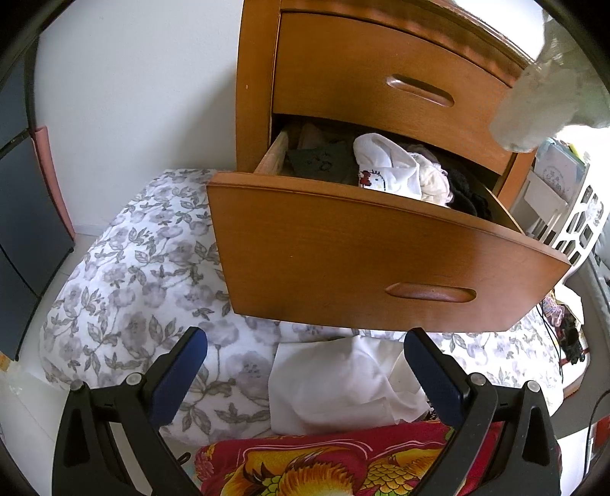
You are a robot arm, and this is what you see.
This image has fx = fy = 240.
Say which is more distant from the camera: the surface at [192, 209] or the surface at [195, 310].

The surface at [192, 209]

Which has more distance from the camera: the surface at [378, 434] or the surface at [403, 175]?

The surface at [403, 175]

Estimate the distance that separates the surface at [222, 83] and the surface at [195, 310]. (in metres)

0.615m

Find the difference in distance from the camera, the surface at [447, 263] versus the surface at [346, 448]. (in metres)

0.033m

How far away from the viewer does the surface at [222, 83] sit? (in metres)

0.498m

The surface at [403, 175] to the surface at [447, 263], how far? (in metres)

0.168m

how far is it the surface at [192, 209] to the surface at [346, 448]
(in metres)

0.573m

